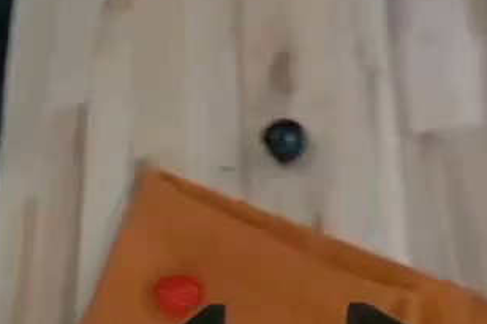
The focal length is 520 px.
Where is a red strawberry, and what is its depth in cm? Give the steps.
Position in the image: (177, 288)
Endpoints: (155, 296), (203, 296)
Size in the image = 203 − 155 = 48 px
True size ≈ 2.8 cm
Distance from the camera = focal length × true size / size in the image = 520 × 2.8 / 48 = 30.3 cm
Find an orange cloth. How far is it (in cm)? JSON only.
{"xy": [283, 274], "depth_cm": 28.1}
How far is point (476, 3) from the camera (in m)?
0.276
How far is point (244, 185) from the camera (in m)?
0.314
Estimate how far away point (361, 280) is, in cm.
26.2
